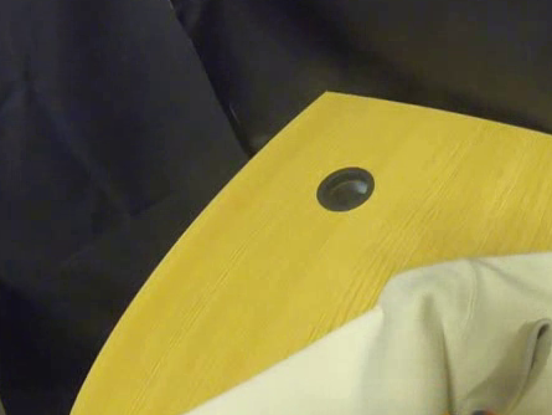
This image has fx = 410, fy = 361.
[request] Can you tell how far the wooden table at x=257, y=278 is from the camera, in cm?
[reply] 33.0 cm
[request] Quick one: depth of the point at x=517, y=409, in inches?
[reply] 6.2 in
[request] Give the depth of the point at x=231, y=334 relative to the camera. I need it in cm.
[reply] 30.5 cm
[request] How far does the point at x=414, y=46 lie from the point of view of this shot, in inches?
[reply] 14.0 in
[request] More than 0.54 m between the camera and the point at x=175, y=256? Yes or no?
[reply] no
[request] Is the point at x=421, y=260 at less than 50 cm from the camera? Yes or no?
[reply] yes
